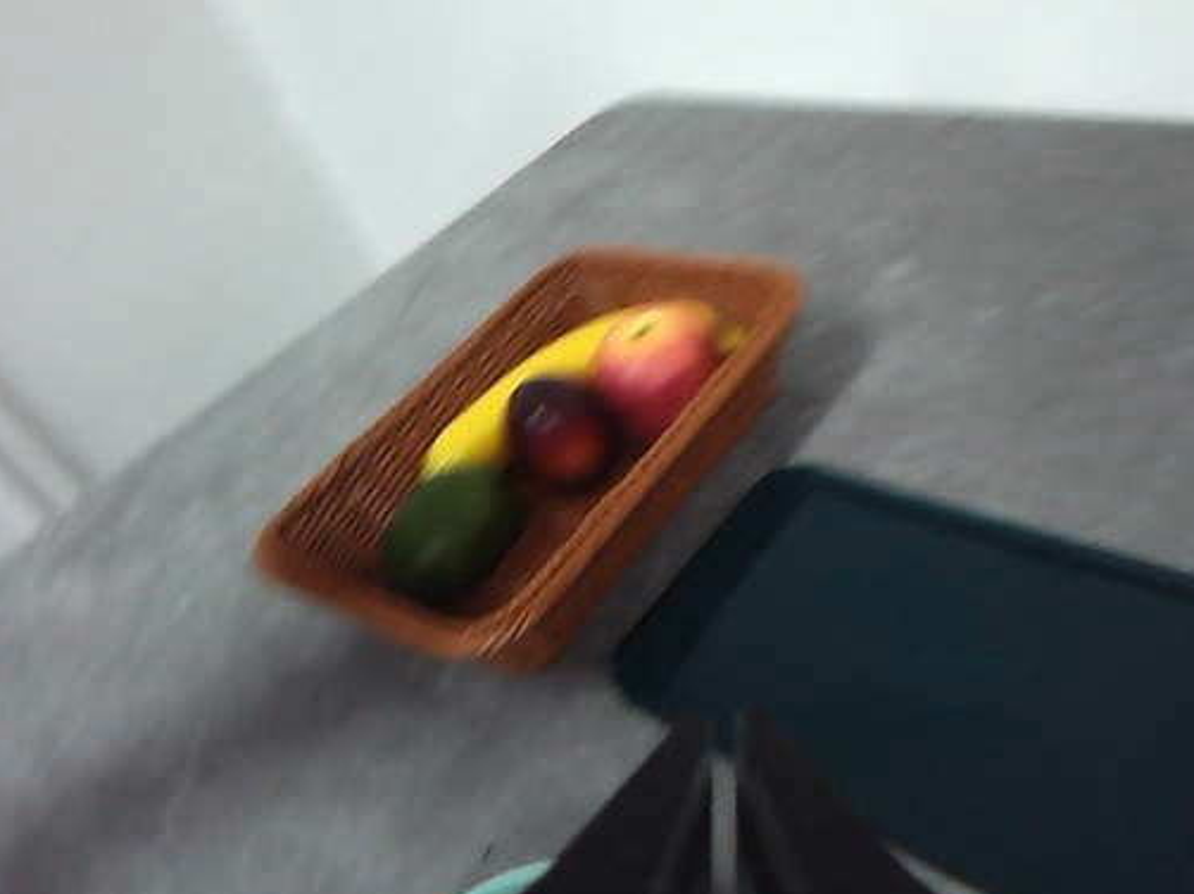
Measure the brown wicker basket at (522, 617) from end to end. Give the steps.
Actual size ≈ 28.2 cm
Edges: (374, 627), (741, 261)
Size in the image = √((741 − 374)² + (627 − 261)²) = 518 px
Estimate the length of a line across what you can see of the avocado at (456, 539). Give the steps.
Actual size ≈ 5.7 cm
Edges: (406, 499), (491, 567)
Size in the image = √((491 − 406)² + (567 − 499)²) = 109 px
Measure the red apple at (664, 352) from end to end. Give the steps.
Actual size ≈ 6.9 cm
Edges: (612, 405), (702, 315)
Size in the image = √((702 − 612)² + (405 − 315)²) = 127 px
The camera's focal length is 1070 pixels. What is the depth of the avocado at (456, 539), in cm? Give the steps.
Depth = focal length × actual size ÷ size in the image = 1070 × 5.7 ÷ 109 = 56.0 cm
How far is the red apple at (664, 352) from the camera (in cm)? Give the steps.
Depth = focal length × actual size ÷ size in the image = 1070 × 6.9 ÷ 127 = 58.1 cm
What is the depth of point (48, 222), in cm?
110.8
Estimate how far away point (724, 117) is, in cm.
91.4
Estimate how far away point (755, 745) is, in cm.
11.2
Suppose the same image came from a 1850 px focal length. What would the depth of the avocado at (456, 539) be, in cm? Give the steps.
Depth = focal length × actual size ÷ size in the image = 1850 × 5.7 ÷ 109 = 96.7 cm
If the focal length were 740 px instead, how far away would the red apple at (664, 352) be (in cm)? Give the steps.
Depth = focal length × actual size ÷ size in the image = 740 × 6.9 ÷ 127 = 40.2 cm
